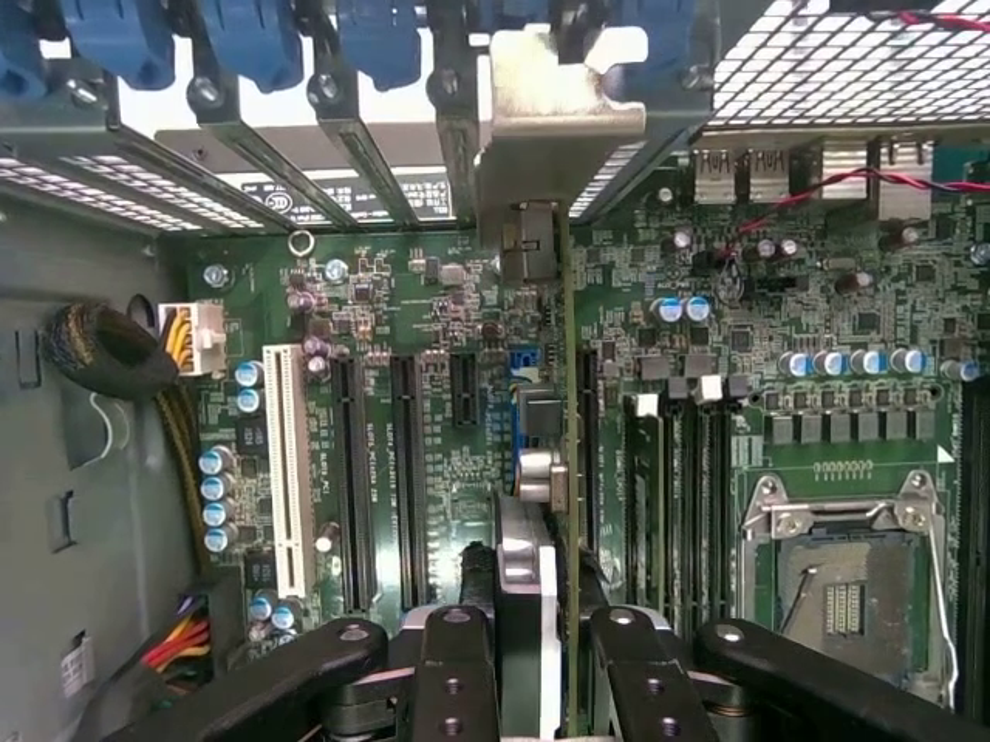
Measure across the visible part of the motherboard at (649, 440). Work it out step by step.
Real span: about 27.3 cm
Edges: (201, 429), (959, 449)
Apparent span = sqrt((959 - 201)^2 + (449 - 429)^2) = 758 px
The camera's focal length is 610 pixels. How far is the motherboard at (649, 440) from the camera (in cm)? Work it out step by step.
Depth = focal length * real span / apparent span = 610 * 27.3 / 758 = 22.0 cm
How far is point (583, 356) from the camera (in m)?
0.20
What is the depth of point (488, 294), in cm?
21.3
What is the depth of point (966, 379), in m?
0.21
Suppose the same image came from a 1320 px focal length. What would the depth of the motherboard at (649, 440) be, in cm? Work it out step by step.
Depth = focal length * real span / apparent span = 1320 * 27.3 / 758 = 47.5 cm
